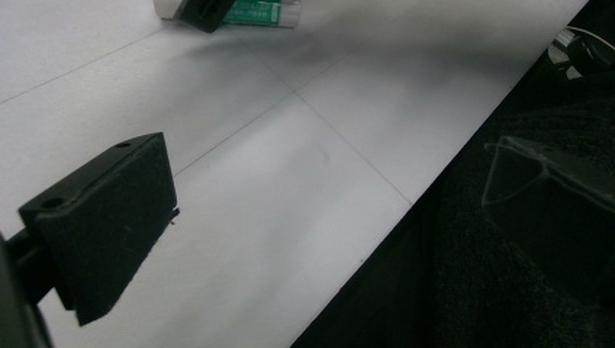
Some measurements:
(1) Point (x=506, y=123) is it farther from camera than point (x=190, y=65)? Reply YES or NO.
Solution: YES
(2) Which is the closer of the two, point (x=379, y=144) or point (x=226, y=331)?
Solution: point (x=226, y=331)
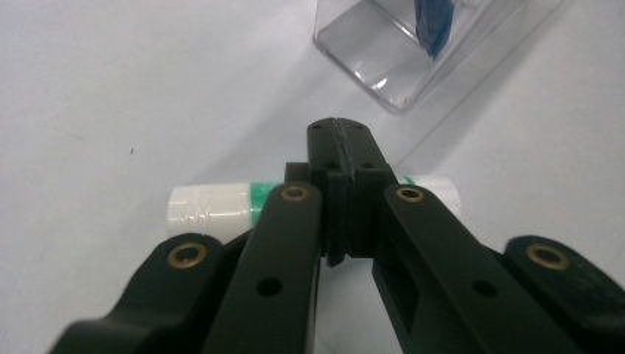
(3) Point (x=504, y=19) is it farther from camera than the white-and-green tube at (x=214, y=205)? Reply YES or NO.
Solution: YES
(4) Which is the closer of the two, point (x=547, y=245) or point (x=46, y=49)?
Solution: point (x=547, y=245)
